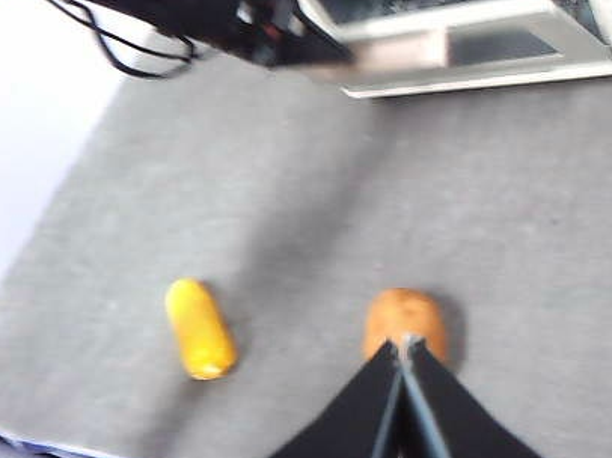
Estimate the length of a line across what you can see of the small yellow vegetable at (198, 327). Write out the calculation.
Actual size: about 4.4 cm
Edge pixels: (177, 338), (220, 317)
Apparent size = sqrt((220 - 177)^2 + (338 - 317)^2) = 48 px
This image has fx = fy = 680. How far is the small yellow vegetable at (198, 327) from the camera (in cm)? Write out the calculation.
Depth = focal length * actual size / apparent size = 680 * 4.4 / 48 = 62.3 cm
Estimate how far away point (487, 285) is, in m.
0.565
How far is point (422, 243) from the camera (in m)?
0.622
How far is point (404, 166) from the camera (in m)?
0.687
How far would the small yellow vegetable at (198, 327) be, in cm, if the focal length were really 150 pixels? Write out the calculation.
Depth = focal length * actual size / apparent size = 150 * 4.4 / 48 = 13.8 cm
